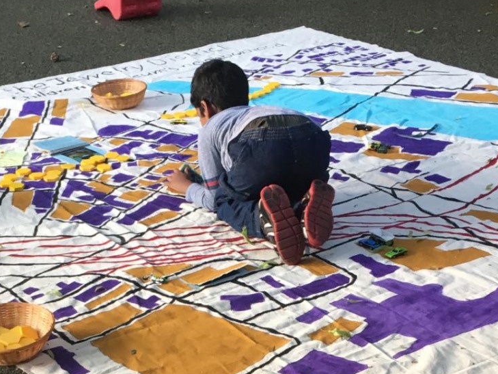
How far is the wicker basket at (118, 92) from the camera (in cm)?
396.7
